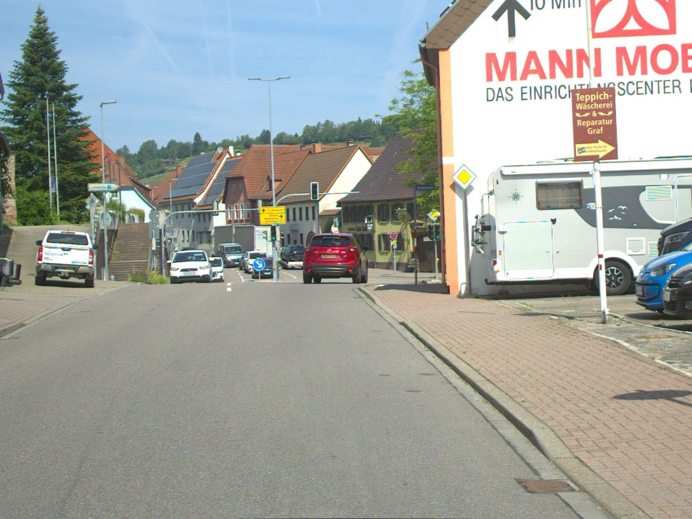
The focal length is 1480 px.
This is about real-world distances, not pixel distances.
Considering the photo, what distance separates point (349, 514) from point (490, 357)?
8.94m

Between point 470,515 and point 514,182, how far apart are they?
899 inches

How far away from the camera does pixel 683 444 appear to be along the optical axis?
1019cm

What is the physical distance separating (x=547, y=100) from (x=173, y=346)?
606 inches

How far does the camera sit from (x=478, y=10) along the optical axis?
109ft

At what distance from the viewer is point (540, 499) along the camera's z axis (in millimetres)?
8842

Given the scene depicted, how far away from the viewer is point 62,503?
8.63m

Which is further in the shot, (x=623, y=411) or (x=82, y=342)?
(x=82, y=342)

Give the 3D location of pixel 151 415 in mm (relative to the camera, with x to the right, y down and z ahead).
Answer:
(-1639, 1308, 12501)

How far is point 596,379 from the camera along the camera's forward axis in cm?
1396

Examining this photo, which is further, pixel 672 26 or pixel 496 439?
pixel 672 26

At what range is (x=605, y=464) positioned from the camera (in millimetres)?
9809

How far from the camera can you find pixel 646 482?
9230mm

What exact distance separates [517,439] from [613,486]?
219 cm

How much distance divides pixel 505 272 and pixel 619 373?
15.8 meters

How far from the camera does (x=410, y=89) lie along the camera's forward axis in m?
60.1

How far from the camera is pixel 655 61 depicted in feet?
108

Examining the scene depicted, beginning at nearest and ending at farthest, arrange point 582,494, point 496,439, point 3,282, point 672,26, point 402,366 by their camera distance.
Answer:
point 582,494, point 496,439, point 402,366, point 672,26, point 3,282

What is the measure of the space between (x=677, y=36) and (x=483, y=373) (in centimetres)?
1967

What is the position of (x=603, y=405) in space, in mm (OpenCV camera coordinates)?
(2113, 1191, 12184)

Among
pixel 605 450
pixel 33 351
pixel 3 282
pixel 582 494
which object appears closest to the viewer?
pixel 582 494

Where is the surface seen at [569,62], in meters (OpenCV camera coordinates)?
(5.07, -4.43, 33.55)

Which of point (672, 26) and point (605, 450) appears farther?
point (672, 26)
